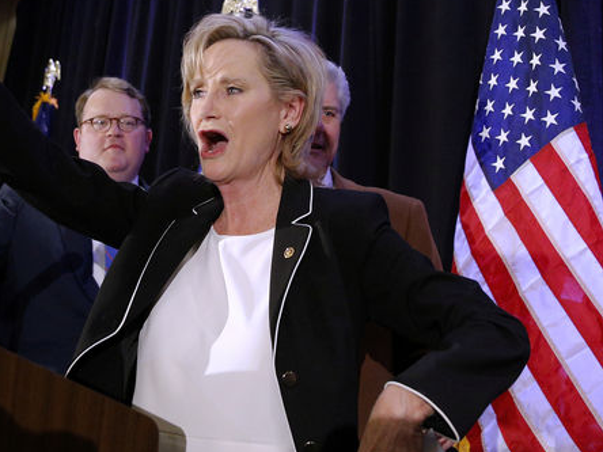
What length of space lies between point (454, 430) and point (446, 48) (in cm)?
236

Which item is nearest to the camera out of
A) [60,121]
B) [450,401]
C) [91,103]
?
[450,401]

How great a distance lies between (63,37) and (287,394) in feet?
17.4

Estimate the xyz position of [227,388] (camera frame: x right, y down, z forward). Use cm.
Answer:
(-11, 25, 136)

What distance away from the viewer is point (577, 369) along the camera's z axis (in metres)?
2.48

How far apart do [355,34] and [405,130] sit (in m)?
0.57

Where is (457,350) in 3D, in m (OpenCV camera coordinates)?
(0.22, 0.18, 1.29)

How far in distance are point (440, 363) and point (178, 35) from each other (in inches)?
155

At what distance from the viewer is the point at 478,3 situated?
3.38 metres

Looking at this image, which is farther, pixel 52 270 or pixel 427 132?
pixel 427 132

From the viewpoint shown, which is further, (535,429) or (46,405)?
(535,429)

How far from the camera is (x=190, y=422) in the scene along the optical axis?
135 centimetres

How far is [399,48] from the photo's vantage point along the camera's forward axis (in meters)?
3.51

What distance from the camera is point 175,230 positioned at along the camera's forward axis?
61.2 inches

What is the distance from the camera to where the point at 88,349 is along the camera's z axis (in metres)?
1.40

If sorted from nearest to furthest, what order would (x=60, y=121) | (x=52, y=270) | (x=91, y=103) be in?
(x=52, y=270) < (x=91, y=103) < (x=60, y=121)

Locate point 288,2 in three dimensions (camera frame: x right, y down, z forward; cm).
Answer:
(-6, -111, 434)

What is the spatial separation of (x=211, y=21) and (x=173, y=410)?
795 millimetres

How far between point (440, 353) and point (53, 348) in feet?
4.52

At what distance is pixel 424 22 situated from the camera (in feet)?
11.6

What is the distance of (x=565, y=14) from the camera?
307 cm

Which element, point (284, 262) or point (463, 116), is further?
point (463, 116)

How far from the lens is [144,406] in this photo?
4.61ft
